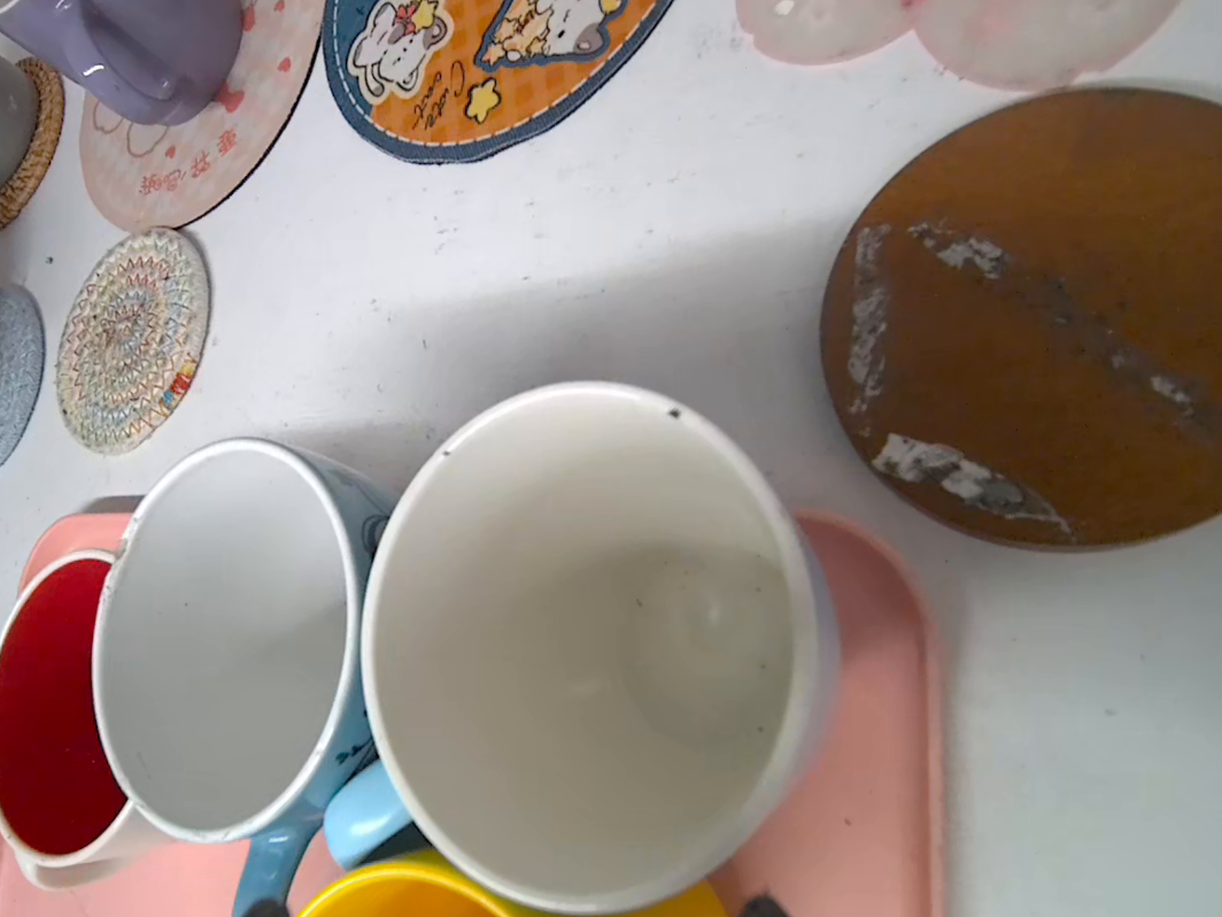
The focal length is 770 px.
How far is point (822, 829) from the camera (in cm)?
20.0
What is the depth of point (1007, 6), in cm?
21.7
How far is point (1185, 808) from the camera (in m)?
0.17
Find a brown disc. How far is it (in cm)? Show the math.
Pixel: (1101, 295)
Edge pixels: (1016, 104), (1177, 528)
Apparent size = sqrt((1177 - 1016)**2 + (528 - 104)**2) = 454 px
Actual size ~ 10.7 cm
Depth = focal length * actual size / apparent size = 770 * 10.7 / 454 = 18.1 cm
